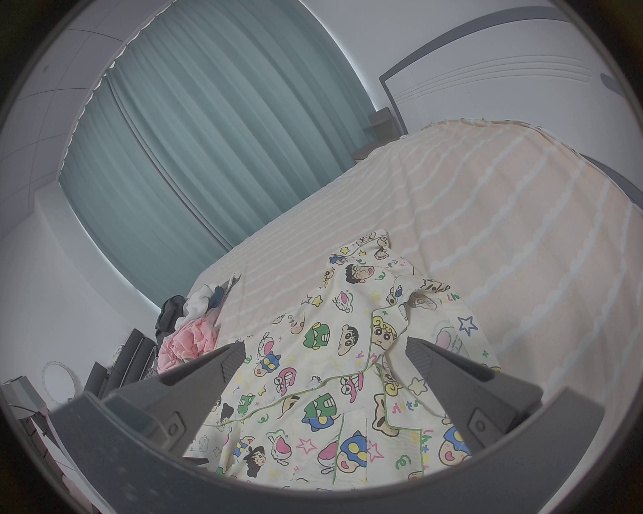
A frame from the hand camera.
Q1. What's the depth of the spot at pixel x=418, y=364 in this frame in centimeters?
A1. 7.8

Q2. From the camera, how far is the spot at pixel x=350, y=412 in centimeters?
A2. 16.2

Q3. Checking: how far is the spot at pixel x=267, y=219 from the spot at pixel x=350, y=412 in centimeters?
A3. 148.2

